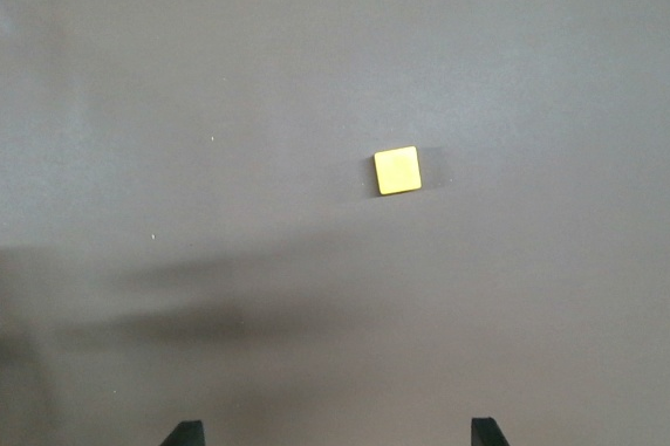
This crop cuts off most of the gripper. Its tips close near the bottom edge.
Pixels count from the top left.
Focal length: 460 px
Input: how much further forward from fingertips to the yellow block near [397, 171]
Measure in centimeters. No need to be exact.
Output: 39
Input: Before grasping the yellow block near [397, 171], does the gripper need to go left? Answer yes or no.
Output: No.
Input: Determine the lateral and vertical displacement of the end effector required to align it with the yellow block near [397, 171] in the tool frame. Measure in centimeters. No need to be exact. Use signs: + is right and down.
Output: 5, -12
